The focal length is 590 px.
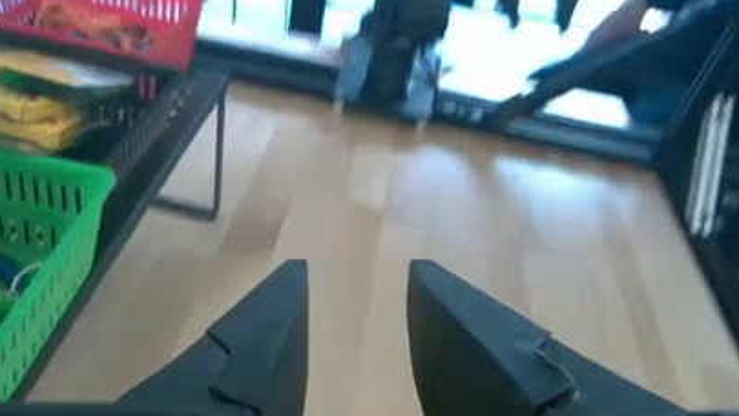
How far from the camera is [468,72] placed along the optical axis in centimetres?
84.3

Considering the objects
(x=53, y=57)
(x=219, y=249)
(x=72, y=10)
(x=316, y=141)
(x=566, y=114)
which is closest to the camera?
(x=53, y=57)

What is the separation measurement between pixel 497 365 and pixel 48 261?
0.659 feet

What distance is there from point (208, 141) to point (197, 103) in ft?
0.76

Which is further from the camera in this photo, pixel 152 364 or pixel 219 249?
pixel 219 249

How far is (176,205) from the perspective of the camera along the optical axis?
21.76 inches

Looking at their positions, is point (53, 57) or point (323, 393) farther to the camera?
point (323, 393)

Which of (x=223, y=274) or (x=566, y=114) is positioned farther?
(x=566, y=114)

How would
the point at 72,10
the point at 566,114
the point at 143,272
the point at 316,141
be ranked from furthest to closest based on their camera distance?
the point at 566,114, the point at 316,141, the point at 143,272, the point at 72,10

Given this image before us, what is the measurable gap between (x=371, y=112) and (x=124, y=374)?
0.45 meters

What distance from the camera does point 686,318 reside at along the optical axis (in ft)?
1.93

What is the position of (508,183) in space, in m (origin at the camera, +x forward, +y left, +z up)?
(0.698, -0.156, 0.029)

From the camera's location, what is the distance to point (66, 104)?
11.54 inches

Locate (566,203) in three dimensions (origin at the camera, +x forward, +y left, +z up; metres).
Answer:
(0.693, -0.218, 0.006)

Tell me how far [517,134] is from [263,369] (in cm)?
74.1

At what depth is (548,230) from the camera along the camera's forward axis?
0.65 meters

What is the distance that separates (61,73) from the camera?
11.44 inches

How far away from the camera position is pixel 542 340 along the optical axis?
0.255 feet

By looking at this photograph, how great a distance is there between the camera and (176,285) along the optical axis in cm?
48.3

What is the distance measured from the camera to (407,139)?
730 mm

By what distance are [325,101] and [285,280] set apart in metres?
0.69

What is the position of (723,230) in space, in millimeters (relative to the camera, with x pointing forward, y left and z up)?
(808, -448, -28)

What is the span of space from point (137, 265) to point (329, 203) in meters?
0.20
